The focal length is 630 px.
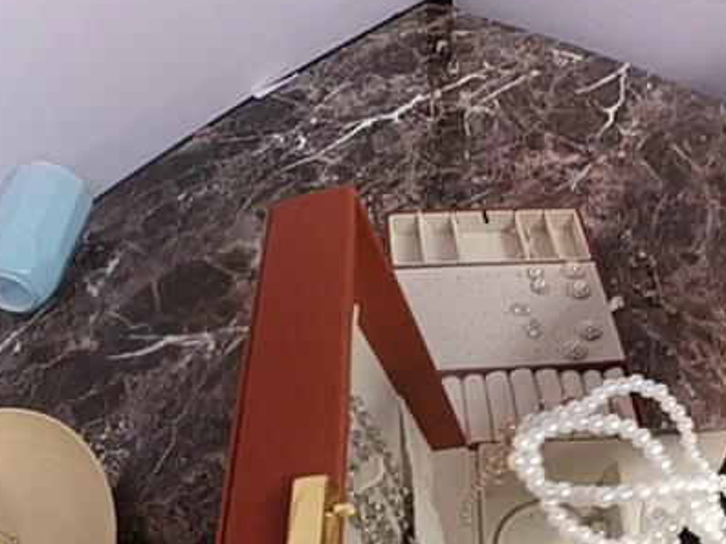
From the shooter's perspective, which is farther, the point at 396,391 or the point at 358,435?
the point at 396,391

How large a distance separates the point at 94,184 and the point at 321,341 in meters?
0.51

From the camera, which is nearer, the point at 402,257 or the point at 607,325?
the point at 607,325

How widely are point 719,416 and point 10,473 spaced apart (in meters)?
0.47

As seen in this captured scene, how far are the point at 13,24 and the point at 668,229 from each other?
0.57 metres

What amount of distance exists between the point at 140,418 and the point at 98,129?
30.5cm

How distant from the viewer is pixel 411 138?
595mm

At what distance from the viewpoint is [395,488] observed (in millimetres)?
226

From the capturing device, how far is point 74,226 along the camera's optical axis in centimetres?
47.4

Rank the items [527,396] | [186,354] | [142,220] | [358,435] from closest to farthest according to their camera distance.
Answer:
1. [358,435]
2. [527,396]
3. [186,354]
4. [142,220]

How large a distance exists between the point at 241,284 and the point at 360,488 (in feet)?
0.99

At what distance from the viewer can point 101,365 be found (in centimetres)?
42.3

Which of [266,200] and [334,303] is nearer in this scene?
[334,303]

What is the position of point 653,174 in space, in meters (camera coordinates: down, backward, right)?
(-0.092, -0.543, 0.272)

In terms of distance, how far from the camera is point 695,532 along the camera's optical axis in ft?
0.44

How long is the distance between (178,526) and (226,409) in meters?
0.09

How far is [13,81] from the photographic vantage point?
462 millimetres

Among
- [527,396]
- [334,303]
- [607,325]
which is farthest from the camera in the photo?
[607,325]

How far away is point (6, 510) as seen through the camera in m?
0.34

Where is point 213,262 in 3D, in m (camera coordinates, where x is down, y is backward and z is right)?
(-0.008, -0.490, -0.118)

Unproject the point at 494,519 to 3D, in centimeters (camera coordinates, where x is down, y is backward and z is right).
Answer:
(13.6, -32.7, 7.5)

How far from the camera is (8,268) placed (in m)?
0.41

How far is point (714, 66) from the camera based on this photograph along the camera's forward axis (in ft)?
2.25
